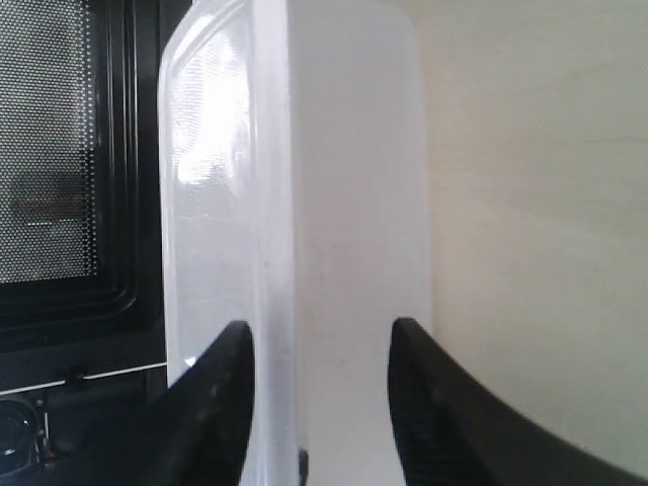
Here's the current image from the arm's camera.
**How far away from the viewer does the spot at (67, 115) sit? [centimeters]**
34 centimeters

**How far away from the viewer does the spot at (149, 172) sit? [centimeters]**
35 centimeters

**How far away from the viewer does the spot at (564, 428) sit? [centimeters]**
13 centimeters

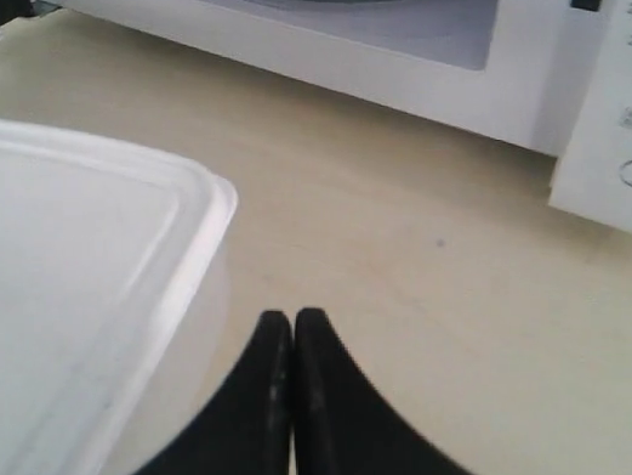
**How far away from the viewer does the spot at (149, 434) sit? [centimeters]**
21 centimeters

**How far away from the viewer does the spot at (245, 363) sit? [centimeters]**
9 centimeters

**How far away from the viewer does the spot at (595, 198) sit? [centimeters]**
24 centimeters

